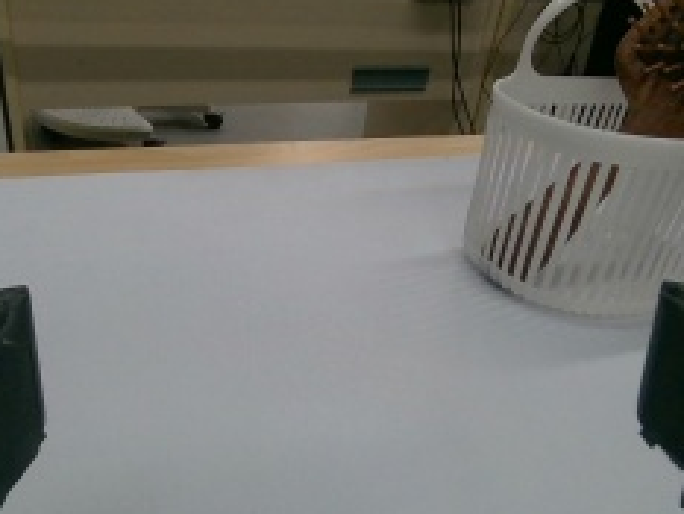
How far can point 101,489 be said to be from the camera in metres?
0.20

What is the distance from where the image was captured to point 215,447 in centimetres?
21.9

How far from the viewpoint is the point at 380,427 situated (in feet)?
0.79

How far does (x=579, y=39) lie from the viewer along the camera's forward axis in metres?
1.70

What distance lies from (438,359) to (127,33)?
49.79 inches

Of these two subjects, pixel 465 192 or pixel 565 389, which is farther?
pixel 465 192

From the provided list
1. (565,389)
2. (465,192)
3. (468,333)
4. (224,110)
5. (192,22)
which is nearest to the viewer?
(565,389)

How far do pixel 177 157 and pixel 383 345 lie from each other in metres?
0.29

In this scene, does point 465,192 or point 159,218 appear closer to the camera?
point 159,218

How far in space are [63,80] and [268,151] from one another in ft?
3.30

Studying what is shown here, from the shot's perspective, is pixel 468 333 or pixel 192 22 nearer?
pixel 468 333

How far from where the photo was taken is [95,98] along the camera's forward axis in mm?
1373

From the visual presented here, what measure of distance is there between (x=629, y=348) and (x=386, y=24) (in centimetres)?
136.3

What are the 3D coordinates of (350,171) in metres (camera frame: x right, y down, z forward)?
(0.005, -0.060, 0.453)

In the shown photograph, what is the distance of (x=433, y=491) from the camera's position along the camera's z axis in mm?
217

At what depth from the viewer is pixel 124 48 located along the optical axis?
1338 millimetres

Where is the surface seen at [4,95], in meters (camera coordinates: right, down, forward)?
(-0.691, -0.331, 1.240)

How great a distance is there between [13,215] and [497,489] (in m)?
0.28

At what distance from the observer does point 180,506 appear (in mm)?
196

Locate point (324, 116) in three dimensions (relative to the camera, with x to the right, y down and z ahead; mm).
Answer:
(-64, -463, 2118)

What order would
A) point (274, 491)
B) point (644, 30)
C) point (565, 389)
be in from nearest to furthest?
point (274, 491) → point (565, 389) → point (644, 30)

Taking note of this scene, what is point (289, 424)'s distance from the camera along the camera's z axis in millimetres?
234

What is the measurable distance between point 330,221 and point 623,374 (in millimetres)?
174
